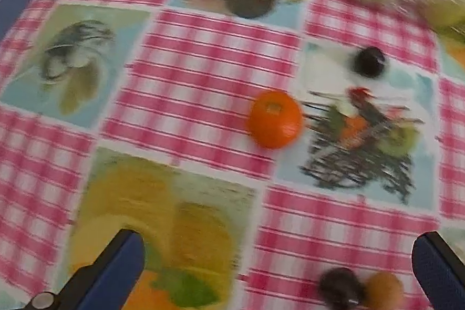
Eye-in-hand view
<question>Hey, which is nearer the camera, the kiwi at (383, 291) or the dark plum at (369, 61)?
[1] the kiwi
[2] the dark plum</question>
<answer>1</answer>
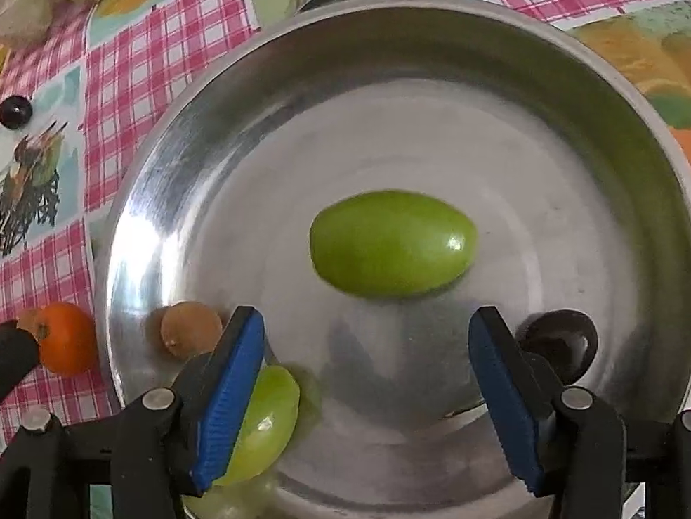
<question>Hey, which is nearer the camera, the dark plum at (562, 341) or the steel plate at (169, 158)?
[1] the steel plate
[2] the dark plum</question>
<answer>2</answer>
